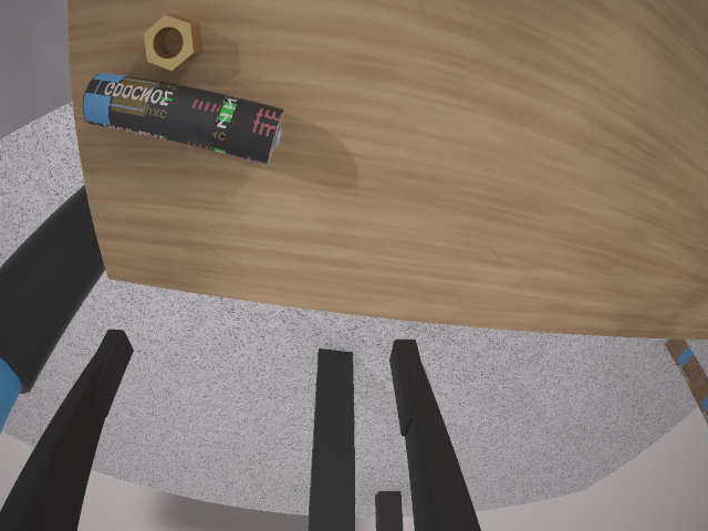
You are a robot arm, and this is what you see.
1. the surface at column 560, row 219 vs the battery @ column 184, row 115, which is further away
Tell me briefly.
The surface at column 560, row 219 lies farther out.
2. the surface at column 679, row 194 vs the nut @ column 158, row 41, which is further away
Tell me briefly.
The surface at column 679, row 194 lies farther out.
3. the surface at column 55, row 111 vs the surface at column 675, row 352, which is further away
Tell me briefly.
The surface at column 675, row 352 lies farther out.
4. the surface at column 457, row 37 vs the surface at column 526, row 349, which is further away
Tell me briefly.
The surface at column 526, row 349 lies farther out.
5. Report the depth value at the surface at column 397, row 4. Answer in centimeters. Roughly is fine. Tell me briefly.
About 9 centimetres.
